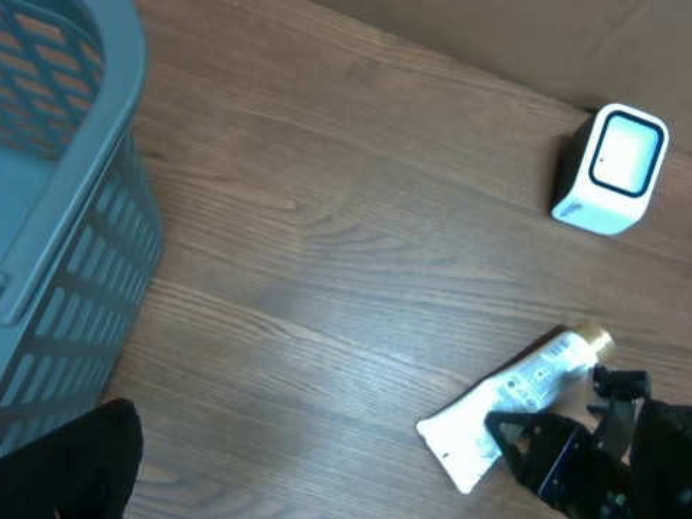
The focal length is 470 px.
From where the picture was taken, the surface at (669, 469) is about 7.2 cm away.
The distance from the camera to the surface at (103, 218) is 28.2 cm.
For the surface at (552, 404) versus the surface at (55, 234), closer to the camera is the surface at (55, 234).
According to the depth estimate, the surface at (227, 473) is 43.7 cm from the camera.
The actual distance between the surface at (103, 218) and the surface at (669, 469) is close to 29.2 cm.
